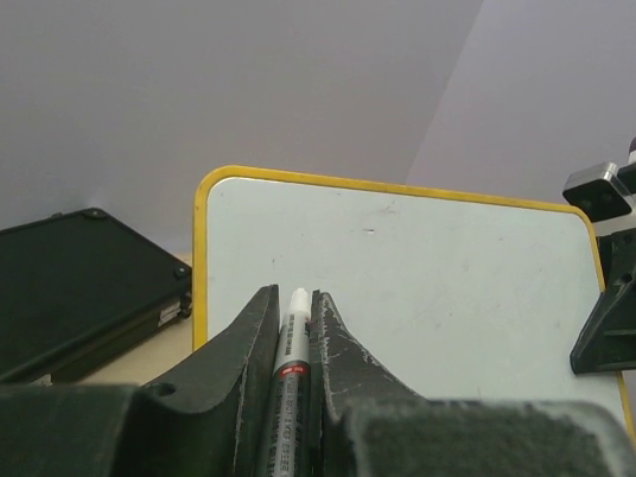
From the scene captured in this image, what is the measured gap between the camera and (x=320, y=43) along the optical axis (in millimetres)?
706

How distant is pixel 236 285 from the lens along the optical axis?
21.9cm

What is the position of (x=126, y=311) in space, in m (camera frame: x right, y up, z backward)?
(-0.203, -0.077, -0.492)

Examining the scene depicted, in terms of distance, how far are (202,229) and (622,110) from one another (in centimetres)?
71.3

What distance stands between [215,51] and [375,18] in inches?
10.99

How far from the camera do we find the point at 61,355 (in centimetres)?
42.3

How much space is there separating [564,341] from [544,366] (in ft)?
0.09

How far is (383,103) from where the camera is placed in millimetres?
848

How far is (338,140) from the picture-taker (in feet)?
2.73

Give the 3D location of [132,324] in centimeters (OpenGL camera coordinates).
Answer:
(-19.9, -9.2, -49.6)

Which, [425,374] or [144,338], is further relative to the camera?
[144,338]

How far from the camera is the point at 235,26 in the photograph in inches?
24.40

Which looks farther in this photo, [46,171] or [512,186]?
[512,186]

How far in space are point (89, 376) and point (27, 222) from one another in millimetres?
255

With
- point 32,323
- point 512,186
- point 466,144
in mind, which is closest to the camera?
point 32,323

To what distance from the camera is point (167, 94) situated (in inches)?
24.39

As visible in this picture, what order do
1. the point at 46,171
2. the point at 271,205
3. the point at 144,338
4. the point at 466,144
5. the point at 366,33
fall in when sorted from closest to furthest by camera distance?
the point at 271,205, the point at 144,338, the point at 46,171, the point at 366,33, the point at 466,144

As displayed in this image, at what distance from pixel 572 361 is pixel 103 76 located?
577 millimetres

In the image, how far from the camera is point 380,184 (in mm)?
269

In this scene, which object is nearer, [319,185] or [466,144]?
[319,185]

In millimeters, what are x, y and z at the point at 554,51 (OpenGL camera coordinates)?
(395, 312, -755)

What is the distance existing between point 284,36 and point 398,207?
19.36 inches

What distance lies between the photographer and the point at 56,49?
520 millimetres
